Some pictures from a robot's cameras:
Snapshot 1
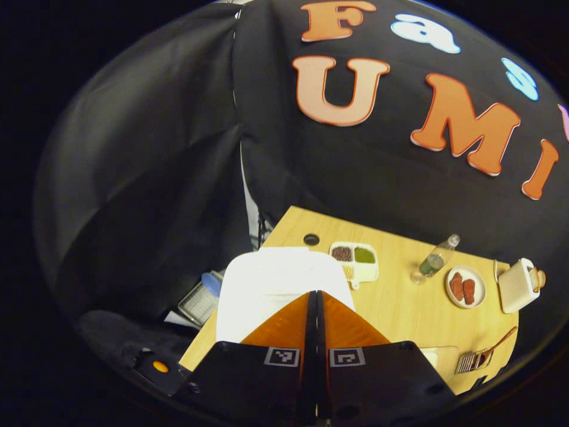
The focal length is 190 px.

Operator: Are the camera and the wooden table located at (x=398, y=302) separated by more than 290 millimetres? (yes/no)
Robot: yes
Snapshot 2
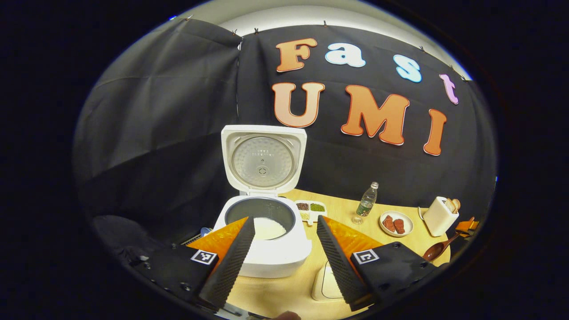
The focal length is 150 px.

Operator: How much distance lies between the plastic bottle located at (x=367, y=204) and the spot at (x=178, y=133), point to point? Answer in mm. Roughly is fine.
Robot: about 910 millimetres
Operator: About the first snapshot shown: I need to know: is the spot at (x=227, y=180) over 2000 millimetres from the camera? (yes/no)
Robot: no
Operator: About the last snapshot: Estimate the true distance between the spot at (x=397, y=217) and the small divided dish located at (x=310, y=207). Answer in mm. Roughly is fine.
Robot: about 480 millimetres
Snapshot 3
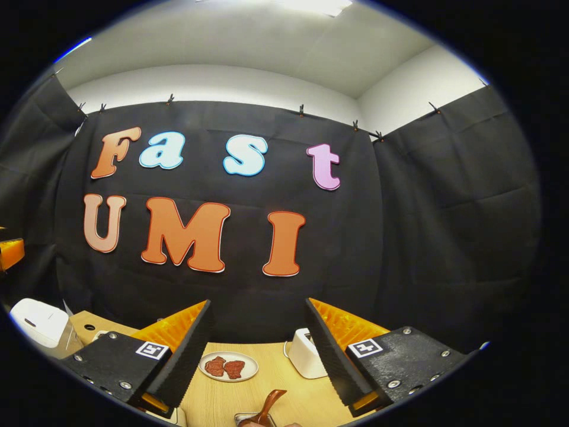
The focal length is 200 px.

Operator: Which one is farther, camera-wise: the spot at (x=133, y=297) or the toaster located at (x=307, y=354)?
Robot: the spot at (x=133, y=297)
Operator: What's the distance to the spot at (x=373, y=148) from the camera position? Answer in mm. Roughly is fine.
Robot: about 1186 millimetres
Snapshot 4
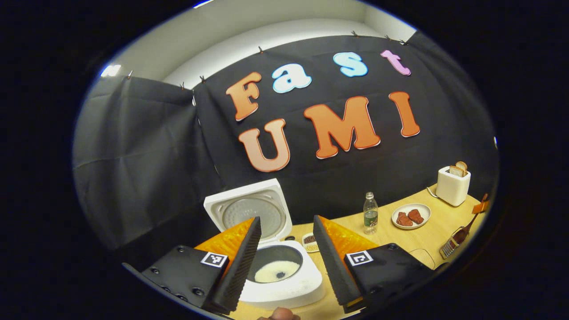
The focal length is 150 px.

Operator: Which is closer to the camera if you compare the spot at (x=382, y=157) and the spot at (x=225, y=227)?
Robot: the spot at (x=225, y=227)
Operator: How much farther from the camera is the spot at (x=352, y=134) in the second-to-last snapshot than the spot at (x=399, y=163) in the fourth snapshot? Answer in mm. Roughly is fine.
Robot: 566 millimetres
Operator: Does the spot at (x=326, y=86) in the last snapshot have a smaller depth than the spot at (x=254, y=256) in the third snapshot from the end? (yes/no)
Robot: no
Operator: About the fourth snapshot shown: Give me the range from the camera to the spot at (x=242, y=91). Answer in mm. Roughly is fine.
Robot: about 827 millimetres
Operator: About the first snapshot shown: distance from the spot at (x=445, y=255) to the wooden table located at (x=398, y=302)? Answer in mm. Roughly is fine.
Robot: about 199 millimetres
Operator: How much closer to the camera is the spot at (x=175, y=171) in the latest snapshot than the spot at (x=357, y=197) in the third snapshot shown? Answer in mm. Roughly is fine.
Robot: 399 millimetres
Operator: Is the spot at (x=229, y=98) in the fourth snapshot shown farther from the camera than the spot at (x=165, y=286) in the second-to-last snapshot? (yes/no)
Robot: yes
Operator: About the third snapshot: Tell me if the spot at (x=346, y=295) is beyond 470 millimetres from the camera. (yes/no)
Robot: yes
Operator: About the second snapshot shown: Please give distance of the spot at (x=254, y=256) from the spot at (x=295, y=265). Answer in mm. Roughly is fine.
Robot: about 95 millimetres
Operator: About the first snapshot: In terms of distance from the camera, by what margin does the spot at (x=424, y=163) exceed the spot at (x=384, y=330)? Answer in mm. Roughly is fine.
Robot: about 132 millimetres
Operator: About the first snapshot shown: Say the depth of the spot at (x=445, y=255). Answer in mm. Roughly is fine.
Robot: about 346 millimetres
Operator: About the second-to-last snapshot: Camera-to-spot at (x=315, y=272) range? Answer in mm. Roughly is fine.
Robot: about 856 millimetres
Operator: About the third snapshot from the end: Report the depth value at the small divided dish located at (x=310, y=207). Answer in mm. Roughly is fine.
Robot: about 619 millimetres
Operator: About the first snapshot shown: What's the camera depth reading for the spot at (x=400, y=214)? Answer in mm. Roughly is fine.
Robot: about 618 millimetres
